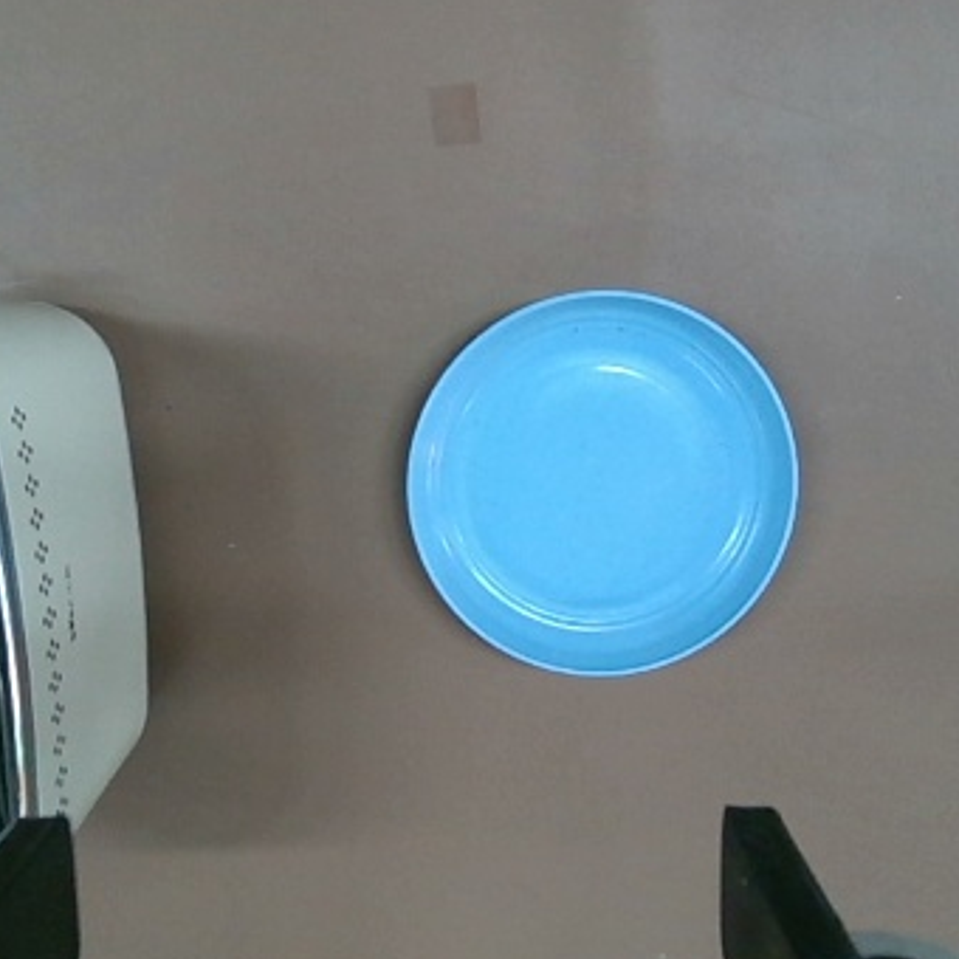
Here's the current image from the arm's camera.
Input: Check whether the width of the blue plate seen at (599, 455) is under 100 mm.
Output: no
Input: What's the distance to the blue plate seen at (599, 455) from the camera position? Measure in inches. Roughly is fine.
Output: 22 in
